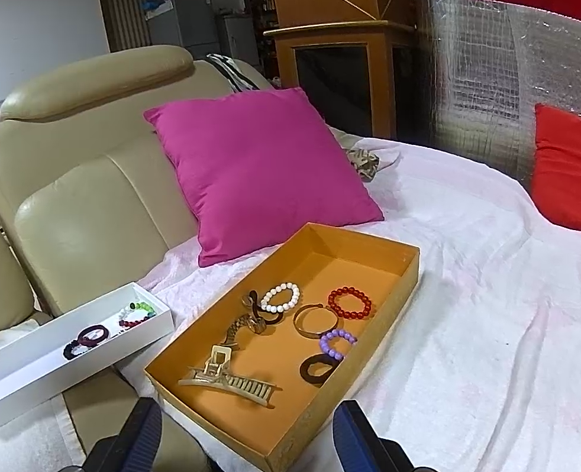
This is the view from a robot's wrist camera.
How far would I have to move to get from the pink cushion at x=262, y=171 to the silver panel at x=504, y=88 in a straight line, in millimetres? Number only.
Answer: 909
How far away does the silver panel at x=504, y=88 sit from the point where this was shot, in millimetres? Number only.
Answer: 980
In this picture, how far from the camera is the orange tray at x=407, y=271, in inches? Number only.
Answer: 18.7
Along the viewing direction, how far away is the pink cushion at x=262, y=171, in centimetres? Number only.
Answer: 67.2
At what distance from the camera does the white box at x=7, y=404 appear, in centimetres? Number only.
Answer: 33.3
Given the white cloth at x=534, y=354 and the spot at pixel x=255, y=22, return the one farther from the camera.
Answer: spot at pixel x=255, y=22
